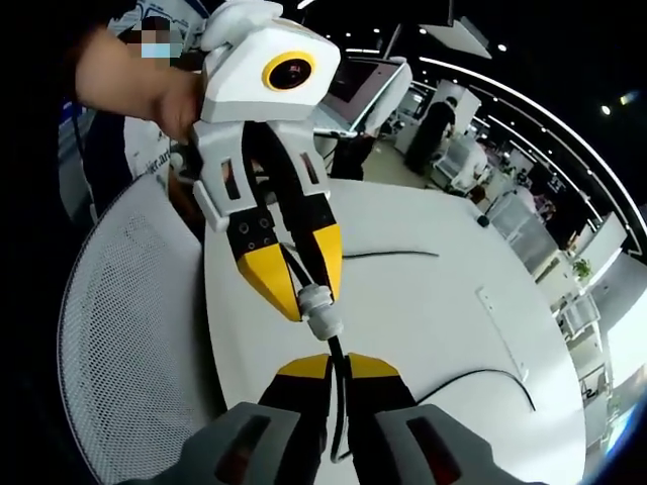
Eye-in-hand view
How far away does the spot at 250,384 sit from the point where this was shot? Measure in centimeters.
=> Roughly 20.5 centimeters
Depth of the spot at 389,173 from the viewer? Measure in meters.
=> Roughly 2.676 meters
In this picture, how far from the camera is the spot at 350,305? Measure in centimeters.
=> Roughly 32.8 centimeters
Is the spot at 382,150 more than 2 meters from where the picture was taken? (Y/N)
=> Y
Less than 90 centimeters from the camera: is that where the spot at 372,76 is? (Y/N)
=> Y
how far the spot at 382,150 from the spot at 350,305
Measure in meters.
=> Roughly 3.663 meters
